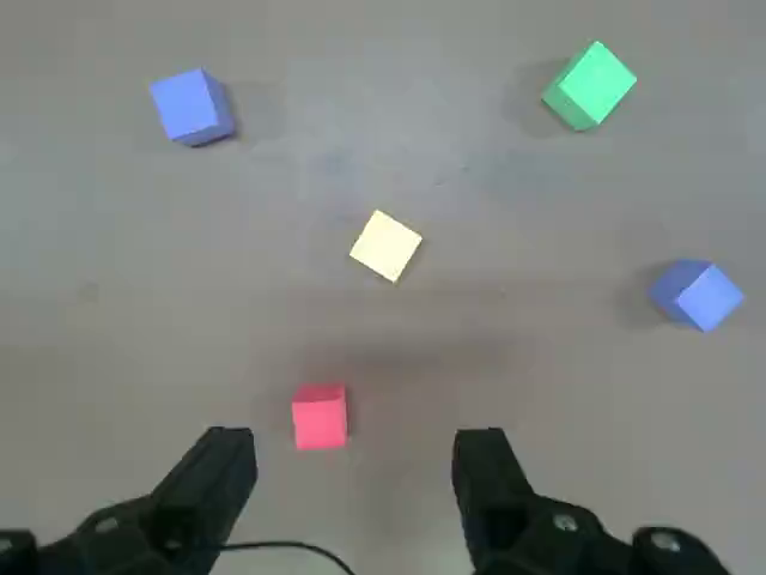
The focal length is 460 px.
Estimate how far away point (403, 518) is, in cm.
65.1
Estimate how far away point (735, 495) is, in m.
0.65
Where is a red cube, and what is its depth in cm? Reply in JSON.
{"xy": [320, 418], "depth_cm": 56.2}
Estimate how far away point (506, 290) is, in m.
0.59
